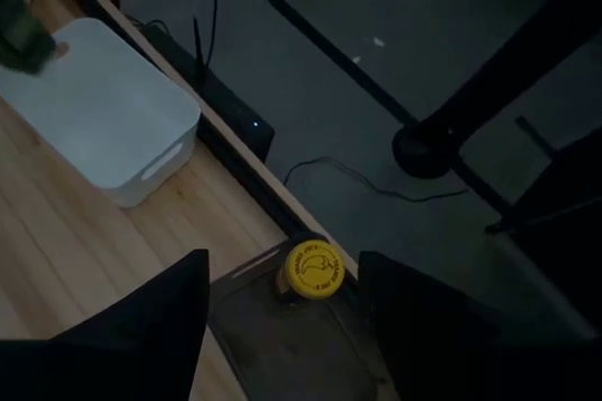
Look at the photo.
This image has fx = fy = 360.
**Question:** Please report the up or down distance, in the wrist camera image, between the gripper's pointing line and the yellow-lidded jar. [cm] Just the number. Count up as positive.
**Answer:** -10.7

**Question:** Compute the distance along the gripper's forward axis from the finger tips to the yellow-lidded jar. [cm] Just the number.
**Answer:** 17.1

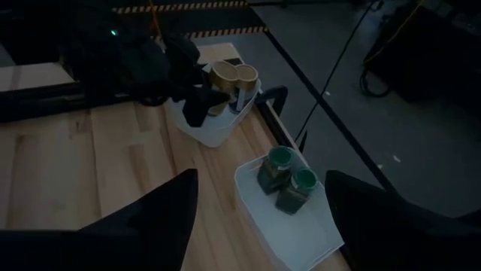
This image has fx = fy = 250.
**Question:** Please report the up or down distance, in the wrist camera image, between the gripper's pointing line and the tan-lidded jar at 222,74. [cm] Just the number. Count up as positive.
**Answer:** 0.1

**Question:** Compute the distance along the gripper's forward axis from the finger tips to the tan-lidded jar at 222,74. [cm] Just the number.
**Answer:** 38.1

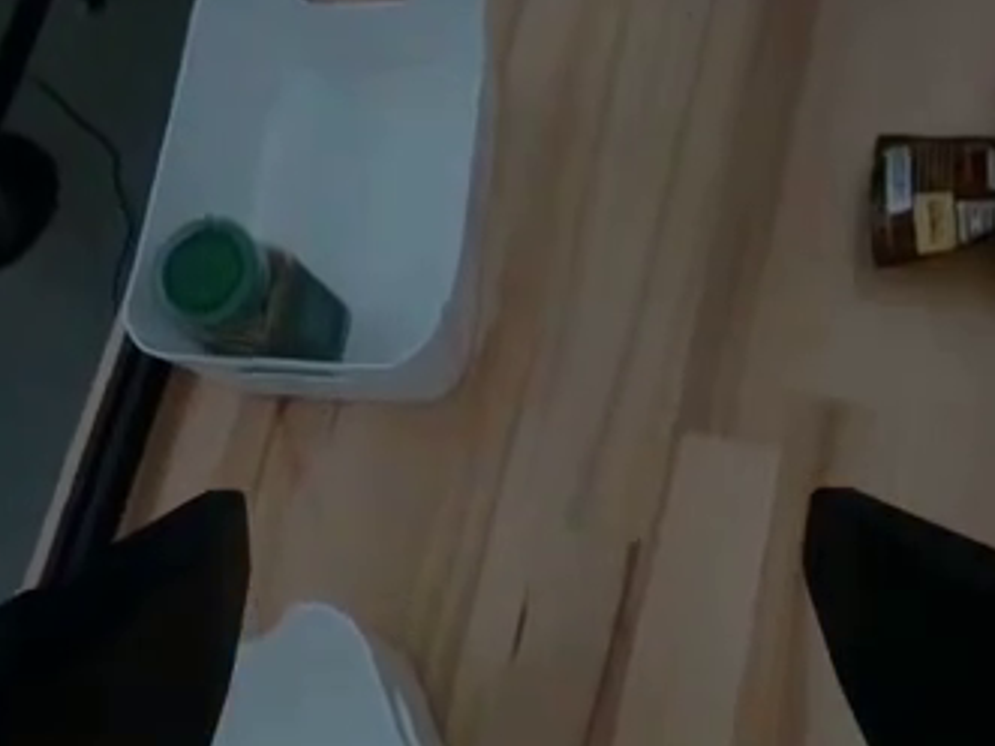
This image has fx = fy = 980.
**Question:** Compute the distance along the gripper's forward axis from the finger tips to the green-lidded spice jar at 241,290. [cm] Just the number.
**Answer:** 25.6

